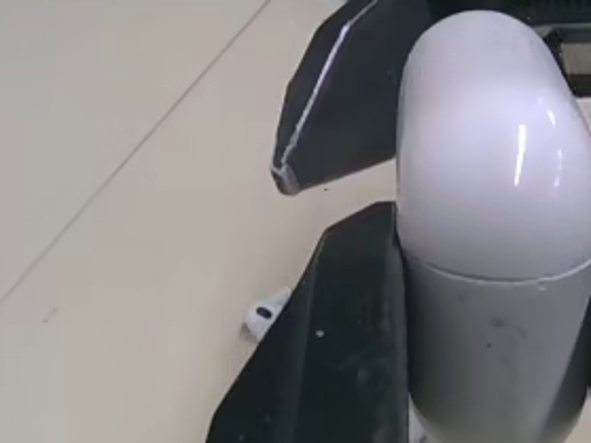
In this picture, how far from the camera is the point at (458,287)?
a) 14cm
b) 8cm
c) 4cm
b) 8cm
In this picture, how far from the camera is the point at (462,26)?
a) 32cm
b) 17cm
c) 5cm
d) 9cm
d) 9cm
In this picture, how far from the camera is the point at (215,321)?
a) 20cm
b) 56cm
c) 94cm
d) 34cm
d) 34cm
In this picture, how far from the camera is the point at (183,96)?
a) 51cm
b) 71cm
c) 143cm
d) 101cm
a) 51cm
